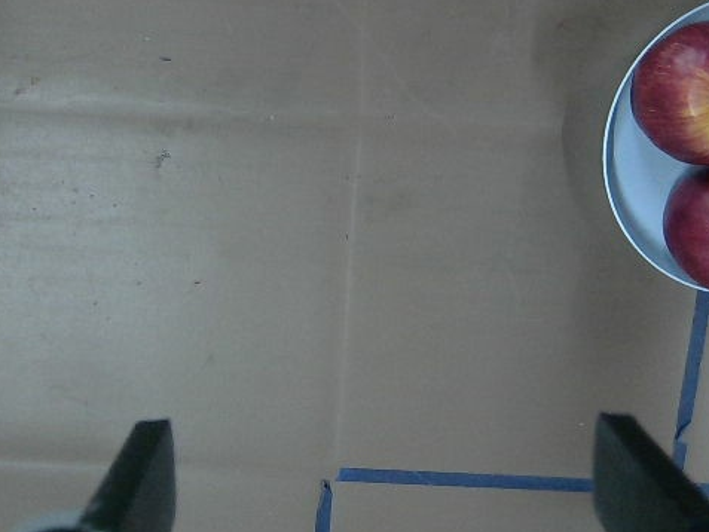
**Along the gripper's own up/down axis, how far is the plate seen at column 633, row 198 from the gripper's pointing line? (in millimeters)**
up by 23

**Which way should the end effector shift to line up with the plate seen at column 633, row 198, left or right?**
right

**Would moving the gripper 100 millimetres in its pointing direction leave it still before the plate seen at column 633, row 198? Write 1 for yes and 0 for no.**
1

